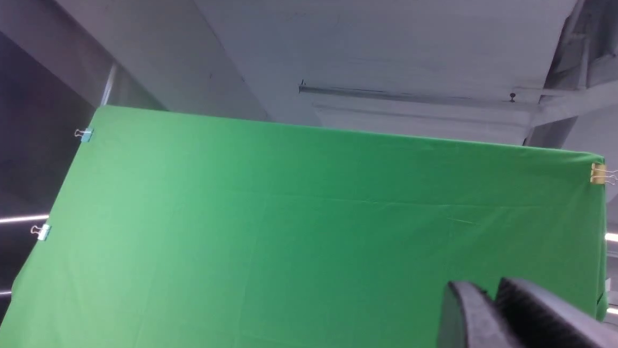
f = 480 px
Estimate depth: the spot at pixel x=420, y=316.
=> 713mm.
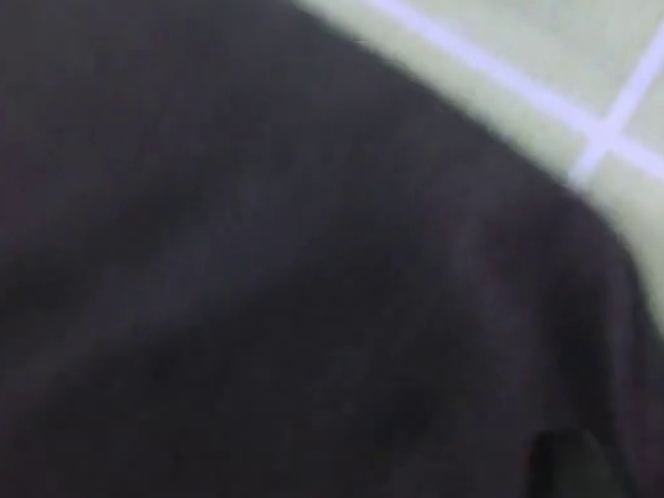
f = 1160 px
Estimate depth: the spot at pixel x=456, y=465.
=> 141mm.
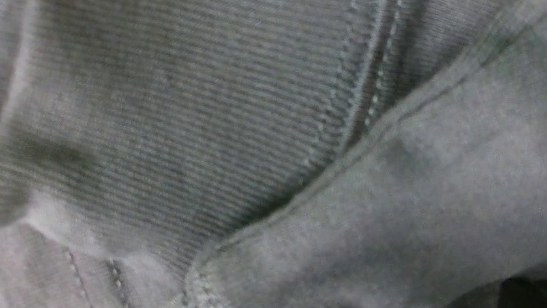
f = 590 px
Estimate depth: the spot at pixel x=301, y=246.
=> 94mm.
